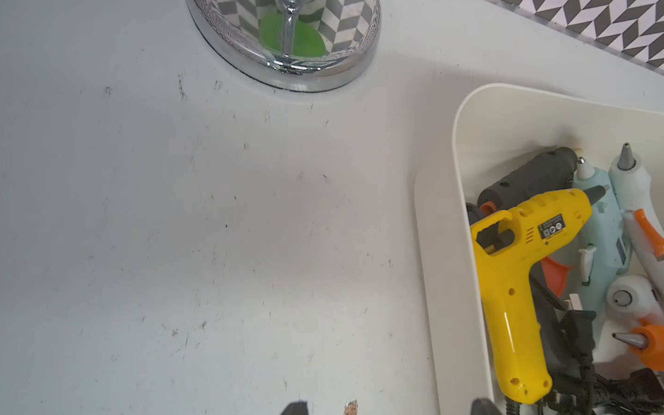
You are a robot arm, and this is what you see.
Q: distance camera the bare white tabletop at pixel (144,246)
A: Looks like 201 millimeters.
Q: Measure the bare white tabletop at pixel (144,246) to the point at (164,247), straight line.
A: Roughly 11 millimeters.
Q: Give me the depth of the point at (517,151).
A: Its depth is about 285 millimeters.
